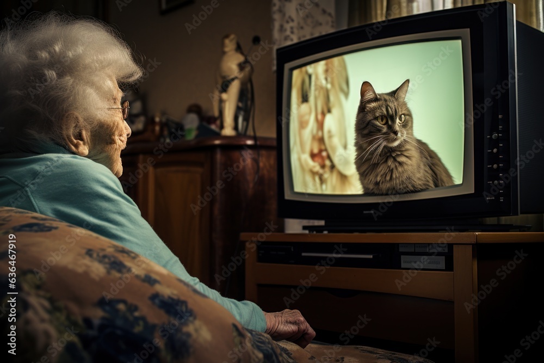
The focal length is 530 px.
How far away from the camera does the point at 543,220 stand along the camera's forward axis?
66.5 inches

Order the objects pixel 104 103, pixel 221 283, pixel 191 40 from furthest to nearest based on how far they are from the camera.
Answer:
pixel 191 40, pixel 221 283, pixel 104 103

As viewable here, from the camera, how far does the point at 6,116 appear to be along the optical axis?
874mm

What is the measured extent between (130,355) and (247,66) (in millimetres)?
2114

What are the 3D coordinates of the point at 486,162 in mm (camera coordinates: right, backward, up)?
(549, -1355, 49)

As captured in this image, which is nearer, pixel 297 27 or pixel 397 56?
pixel 397 56

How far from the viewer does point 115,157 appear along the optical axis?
3.53 feet

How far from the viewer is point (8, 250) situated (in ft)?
1.68

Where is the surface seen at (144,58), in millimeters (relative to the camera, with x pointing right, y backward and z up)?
(-877, -3650, 849)

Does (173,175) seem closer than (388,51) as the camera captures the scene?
No

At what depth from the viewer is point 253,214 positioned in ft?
7.36

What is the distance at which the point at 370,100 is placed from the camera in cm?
160

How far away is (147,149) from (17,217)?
1955mm

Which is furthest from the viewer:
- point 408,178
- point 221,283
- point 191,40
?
point 191,40

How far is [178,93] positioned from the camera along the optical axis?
11.1ft

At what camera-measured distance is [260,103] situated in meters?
2.82

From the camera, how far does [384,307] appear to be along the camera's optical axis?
1458 millimetres

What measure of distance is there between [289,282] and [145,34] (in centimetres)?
260

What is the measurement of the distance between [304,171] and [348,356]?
934 millimetres

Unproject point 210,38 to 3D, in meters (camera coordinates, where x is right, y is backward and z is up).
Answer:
(-0.37, -3.17, 0.86)

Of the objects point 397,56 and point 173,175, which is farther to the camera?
point 173,175

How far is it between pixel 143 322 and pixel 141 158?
2092 millimetres

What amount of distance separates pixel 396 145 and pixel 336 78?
334mm
